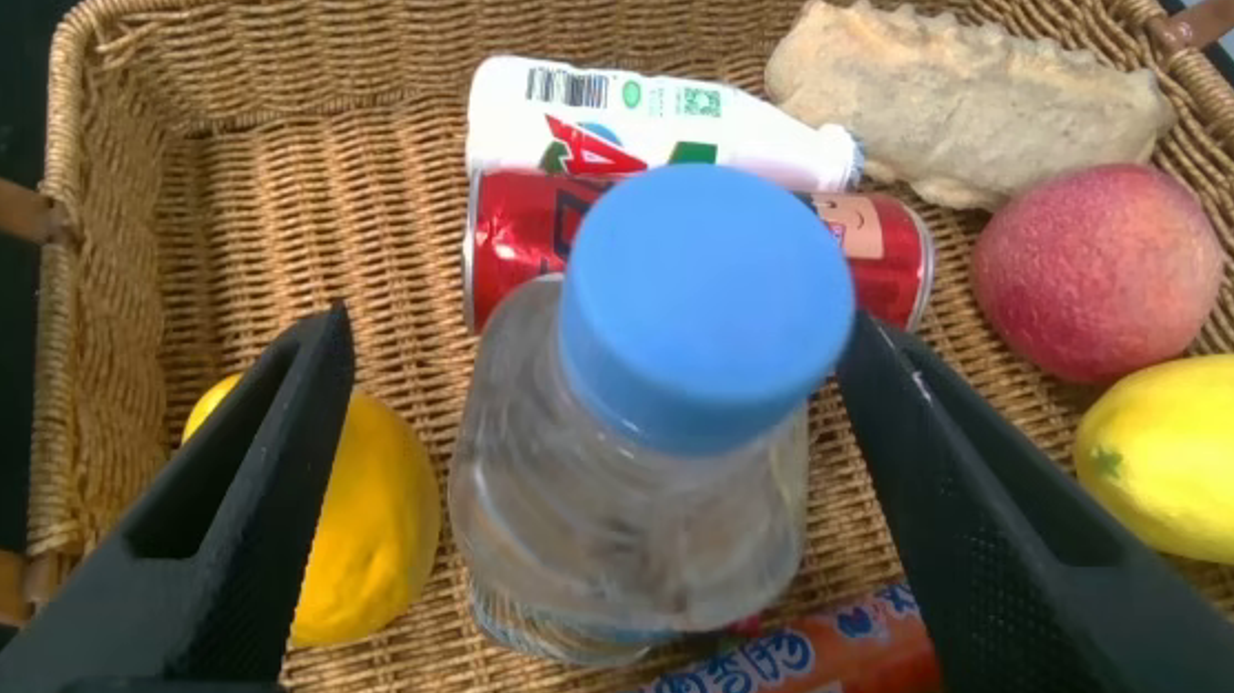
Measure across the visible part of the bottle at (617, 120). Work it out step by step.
Real size ≈ 14.5 cm
Opposite edges: (468, 112), (848, 134)
Apparent size = √((848 − 468)² + (134 − 112)²) = 381 px
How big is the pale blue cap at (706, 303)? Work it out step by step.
Real size ≈ 3.4 cm
Opposite edges: (658, 448), (749, 174)
Apparent size = √((749 − 658)² + (448 − 174)²) = 289 px
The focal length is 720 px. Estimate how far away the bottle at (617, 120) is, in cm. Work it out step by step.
Depth = focal length × real size ÷ apparent size = 720 × 14.5 ÷ 381 = 27.4 cm
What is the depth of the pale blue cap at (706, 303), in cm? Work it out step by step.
Depth = focal length × real size ÷ apparent size = 720 × 3.4 ÷ 289 = 8.5 cm
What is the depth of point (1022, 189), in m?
0.277
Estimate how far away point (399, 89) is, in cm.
31.7
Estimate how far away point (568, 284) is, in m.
0.082
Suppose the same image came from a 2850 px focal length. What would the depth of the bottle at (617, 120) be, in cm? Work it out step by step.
Depth = focal length × real size ÷ apparent size = 2850 × 14.5 ÷ 381 = 108.5 cm
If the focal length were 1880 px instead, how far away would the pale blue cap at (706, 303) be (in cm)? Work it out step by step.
Depth = focal length × real size ÷ apparent size = 1880 × 3.4 ÷ 289 = 22.1 cm
